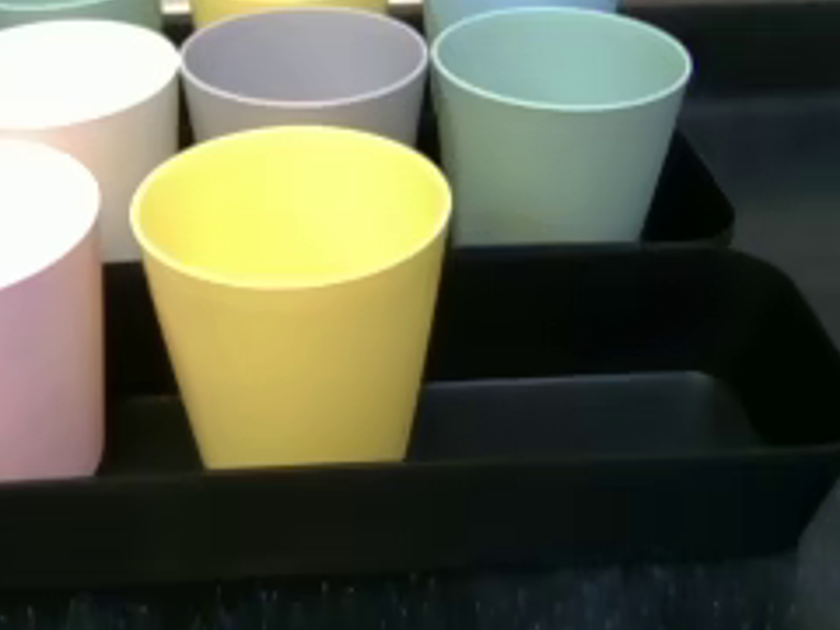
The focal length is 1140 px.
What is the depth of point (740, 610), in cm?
28.1
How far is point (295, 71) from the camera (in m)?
0.370
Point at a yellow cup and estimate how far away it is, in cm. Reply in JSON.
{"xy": [292, 215], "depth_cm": 30.0}
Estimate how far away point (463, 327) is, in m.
0.342
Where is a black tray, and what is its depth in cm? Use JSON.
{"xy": [642, 400], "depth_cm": 34.5}
